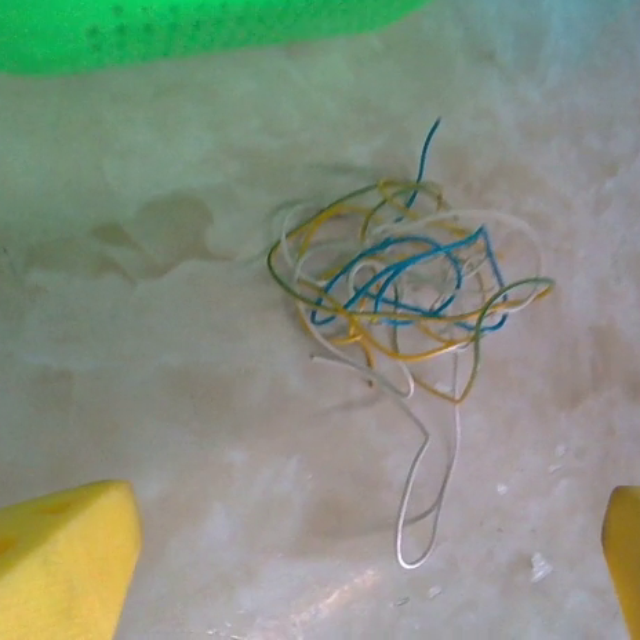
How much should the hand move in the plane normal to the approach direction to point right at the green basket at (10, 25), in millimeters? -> left by 86 mm; up by 77 mm
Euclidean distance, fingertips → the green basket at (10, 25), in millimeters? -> 138 mm
